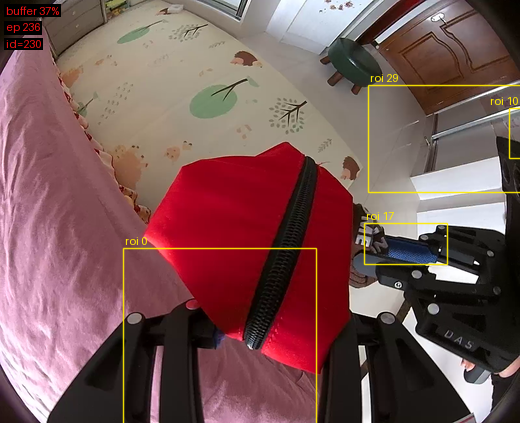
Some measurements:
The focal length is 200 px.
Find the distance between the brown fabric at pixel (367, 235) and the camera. about 118 mm
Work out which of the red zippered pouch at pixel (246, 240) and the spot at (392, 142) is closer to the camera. the red zippered pouch at pixel (246, 240)
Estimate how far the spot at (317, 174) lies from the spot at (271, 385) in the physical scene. about 262 mm
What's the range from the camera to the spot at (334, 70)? about 951 mm
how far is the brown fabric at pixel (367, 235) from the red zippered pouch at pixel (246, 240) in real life about 86 mm
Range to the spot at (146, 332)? about 62 mm
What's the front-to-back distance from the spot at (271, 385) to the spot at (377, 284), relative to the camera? about 745 mm
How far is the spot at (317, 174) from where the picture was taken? about 101 mm
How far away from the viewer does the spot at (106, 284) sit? about 142 mm
